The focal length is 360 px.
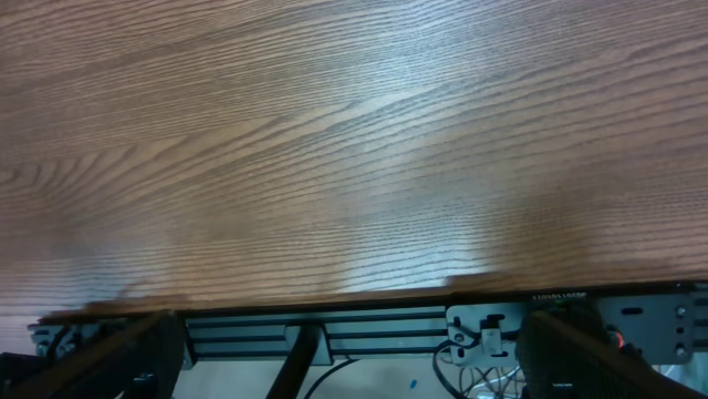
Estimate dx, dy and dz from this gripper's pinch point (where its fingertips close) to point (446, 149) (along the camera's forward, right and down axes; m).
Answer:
(0.234, 0.087, -0.079)

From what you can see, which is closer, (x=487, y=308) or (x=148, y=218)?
(x=487, y=308)

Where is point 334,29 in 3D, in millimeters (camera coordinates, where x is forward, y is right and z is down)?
(321, -15, -151)

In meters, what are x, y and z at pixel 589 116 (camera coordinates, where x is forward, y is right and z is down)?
(0.298, 0.199, -0.068)

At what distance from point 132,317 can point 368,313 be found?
0.315 metres

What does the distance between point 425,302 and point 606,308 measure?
0.162 m

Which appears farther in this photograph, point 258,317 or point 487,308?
point 258,317

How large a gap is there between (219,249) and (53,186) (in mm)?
226

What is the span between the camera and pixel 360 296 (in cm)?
38.6

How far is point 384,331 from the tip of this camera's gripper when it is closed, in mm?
299

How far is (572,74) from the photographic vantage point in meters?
0.293

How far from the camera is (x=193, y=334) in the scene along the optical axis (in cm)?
42.5

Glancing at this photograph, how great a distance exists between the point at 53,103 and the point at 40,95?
0.018m

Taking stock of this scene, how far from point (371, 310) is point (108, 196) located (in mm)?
332

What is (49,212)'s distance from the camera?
44.5 centimetres

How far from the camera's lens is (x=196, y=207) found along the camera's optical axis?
399mm

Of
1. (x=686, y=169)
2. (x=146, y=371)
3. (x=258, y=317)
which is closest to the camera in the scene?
(x=146, y=371)

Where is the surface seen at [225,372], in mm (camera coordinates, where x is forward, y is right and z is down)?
(448, -158, 219)

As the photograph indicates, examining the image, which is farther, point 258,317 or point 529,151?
point 258,317

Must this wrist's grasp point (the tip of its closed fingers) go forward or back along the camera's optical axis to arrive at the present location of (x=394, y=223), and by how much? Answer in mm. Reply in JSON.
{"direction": "forward", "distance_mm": 262}

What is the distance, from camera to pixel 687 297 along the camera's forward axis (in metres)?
0.294

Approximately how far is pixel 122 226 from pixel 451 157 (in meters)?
0.386

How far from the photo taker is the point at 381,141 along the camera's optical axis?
1.112 feet

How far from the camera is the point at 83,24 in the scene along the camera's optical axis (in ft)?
1.213

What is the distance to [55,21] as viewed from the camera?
375 millimetres

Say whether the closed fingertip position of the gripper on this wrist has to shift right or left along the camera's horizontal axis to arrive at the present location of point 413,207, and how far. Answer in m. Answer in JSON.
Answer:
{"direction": "right", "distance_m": 0.061}

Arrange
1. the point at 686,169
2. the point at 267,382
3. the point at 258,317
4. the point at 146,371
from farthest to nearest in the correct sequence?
the point at 267,382 > the point at 258,317 > the point at 686,169 > the point at 146,371
